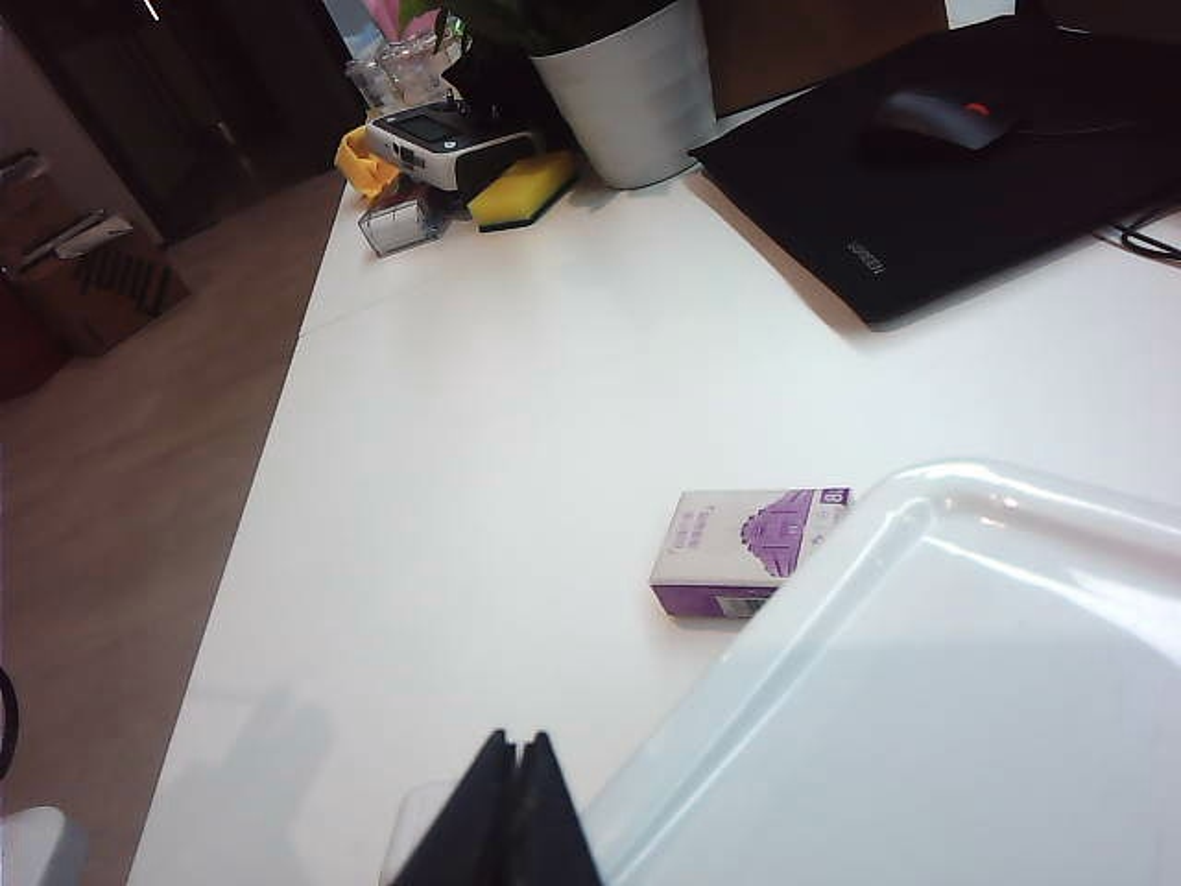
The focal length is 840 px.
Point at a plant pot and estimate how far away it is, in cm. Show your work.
Location: (633, 93)
Edge pixels: (572, 129), (707, 74)
Apparent span = √((707 − 572)² + (129 − 74)²) = 146 px
True span ≈ 12.8 cm
Depth = focal length × true span / apparent span = 840 × 12.8 / 146 = 73.6 cm
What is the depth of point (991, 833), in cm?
24.5
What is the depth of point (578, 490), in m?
0.45
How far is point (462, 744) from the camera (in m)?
0.35
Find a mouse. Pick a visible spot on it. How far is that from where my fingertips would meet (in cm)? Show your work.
Where the fingertips would meet: at (522, 767), depth ≈ 9.6 cm
Mouse: at (969, 124), depth ≈ 52.3 cm
Forward = object depth − fingertip depth = 52.3 − 9.6 = 42.7 cm
Right of the fingertips ≈ 23.7 cm
Down from the fingertips ≈ -23.3 cm
Straight-line distance = √(forward² + right² + down²) = √(42.7² + 23.7² + (-23.3)²) = 54.1 cm
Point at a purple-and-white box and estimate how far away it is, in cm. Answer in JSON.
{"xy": [731, 549], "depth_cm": 33.7}
